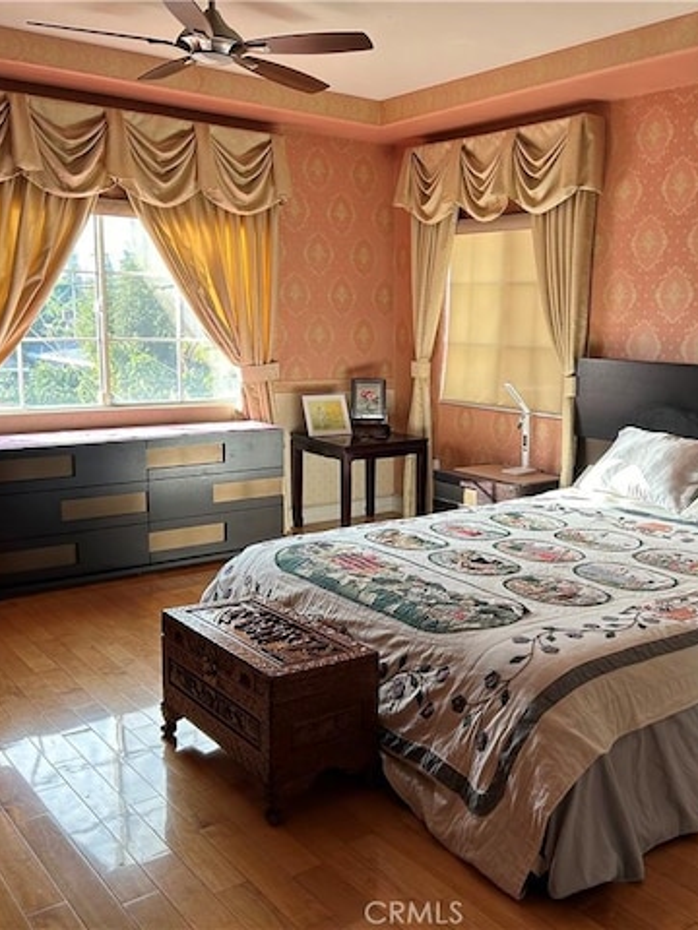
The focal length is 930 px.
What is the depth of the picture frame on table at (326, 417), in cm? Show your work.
Edges: (303, 415), (349, 415)
Actual span ≈ 28.8 cm
Span in pixels = 349 - 303 = 46 px
Distance from the camera = focal length · actual span / span in pixels = 930 · 28.8 / 46 = 582.3 cm
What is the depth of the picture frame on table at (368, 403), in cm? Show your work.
Edges: (368, 377), (368, 422)
Actual span ≈ 28.4 cm
Span in pixels = 422 - 377 = 45 px
Distance from the camera = focal length · actual span / span in pixels = 930 · 28.4 / 45 = 586.9 cm
